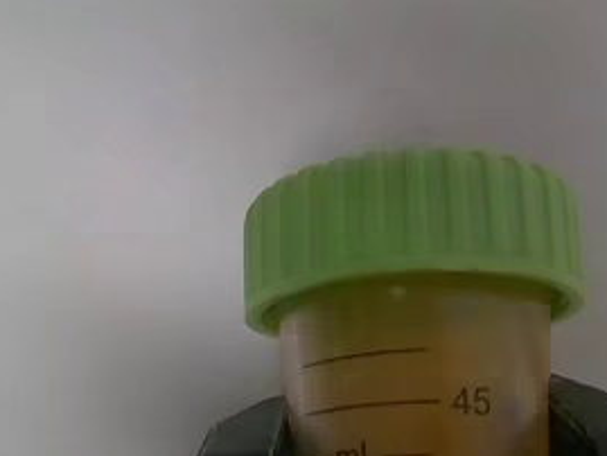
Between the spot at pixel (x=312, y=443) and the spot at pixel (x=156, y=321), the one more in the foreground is the spot at pixel (x=312, y=443).
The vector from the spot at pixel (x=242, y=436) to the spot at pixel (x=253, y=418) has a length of 5 mm.
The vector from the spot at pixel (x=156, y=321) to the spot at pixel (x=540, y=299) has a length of 47 mm.
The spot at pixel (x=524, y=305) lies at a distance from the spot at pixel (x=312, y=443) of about 24 mm.
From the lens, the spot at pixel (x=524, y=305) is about 85 mm away.
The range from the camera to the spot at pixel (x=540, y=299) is 87 mm.
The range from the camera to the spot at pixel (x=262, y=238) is 90 mm.
